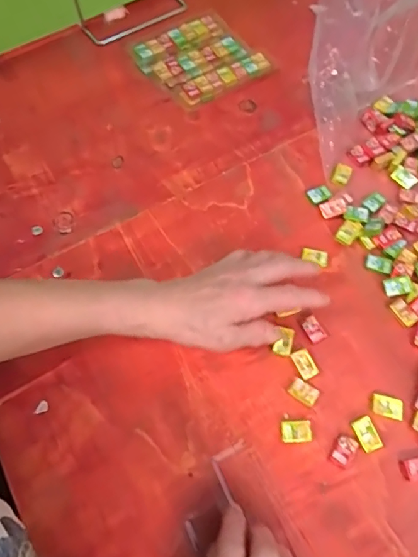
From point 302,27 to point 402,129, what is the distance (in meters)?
0.23

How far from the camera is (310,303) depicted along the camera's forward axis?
39.0cm

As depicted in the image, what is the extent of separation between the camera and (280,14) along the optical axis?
64.3cm

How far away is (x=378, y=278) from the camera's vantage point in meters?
0.47

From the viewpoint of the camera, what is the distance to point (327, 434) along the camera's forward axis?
0.41m

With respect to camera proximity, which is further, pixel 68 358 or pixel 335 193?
pixel 335 193

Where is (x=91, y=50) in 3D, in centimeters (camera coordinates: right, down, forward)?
(-16.2, -31.5, 60.7)

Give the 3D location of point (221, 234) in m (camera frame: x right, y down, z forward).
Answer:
(0.014, -0.049, 0.492)

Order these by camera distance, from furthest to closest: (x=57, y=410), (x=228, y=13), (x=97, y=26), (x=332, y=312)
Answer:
(x=228, y=13) > (x=97, y=26) > (x=332, y=312) > (x=57, y=410)

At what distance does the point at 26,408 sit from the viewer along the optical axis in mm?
423

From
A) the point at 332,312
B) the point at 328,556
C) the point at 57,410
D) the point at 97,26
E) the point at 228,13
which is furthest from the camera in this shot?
the point at 228,13

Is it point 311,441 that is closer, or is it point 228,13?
point 311,441

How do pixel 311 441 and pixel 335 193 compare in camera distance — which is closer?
pixel 311 441

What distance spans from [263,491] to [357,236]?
26.5cm

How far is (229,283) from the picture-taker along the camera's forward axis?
0.38 meters

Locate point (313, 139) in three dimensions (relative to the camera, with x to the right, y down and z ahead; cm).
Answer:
(13.0, -17.3, 54.9)

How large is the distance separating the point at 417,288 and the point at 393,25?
304 mm

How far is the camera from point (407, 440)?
40.6cm

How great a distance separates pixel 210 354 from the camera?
43.9 cm

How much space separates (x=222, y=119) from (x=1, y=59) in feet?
1.04

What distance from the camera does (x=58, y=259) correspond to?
0.48 metres

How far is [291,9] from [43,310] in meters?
0.56
